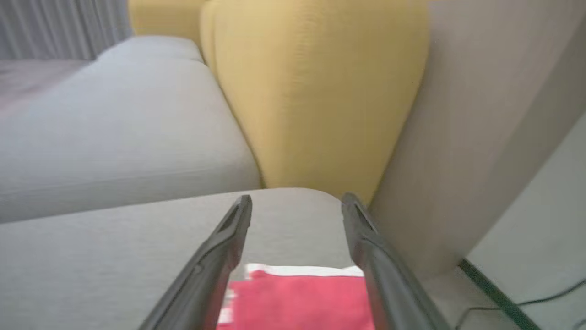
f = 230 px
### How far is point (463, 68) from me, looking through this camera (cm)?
I'd estimate 39.6 cm.

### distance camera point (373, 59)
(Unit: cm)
Close to 36.1 cm.

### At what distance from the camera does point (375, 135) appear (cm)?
45.0 cm or so.

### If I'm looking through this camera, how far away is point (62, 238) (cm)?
23.3 cm from the camera.

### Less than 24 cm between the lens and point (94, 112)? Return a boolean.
False

